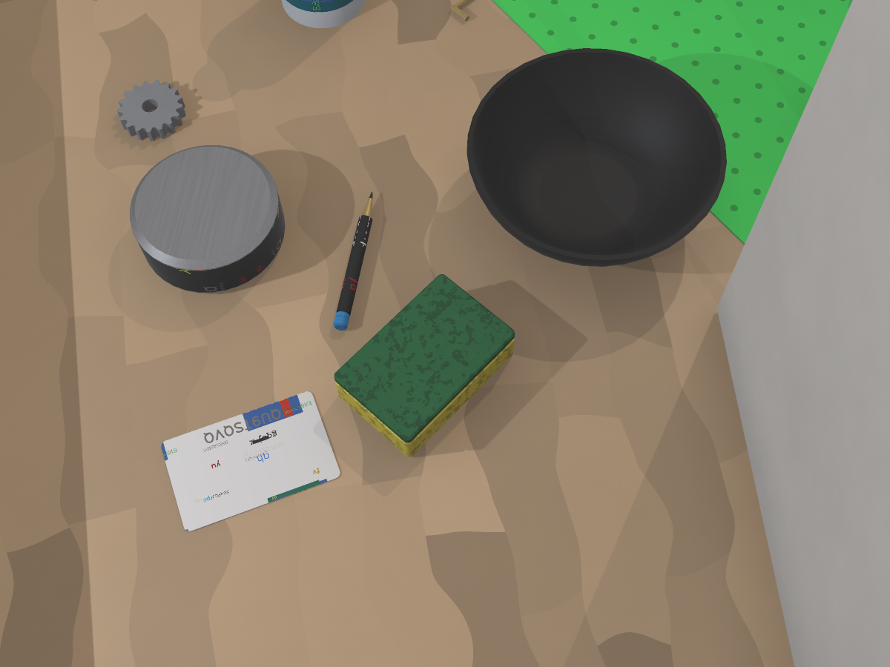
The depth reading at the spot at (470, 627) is 21.6 inches.
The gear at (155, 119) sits 26.8 inches from the camera.
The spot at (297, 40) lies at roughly 28.4 inches from the camera.
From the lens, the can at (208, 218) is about 24.3 inches away.
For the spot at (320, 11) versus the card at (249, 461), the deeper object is the spot at (320, 11).
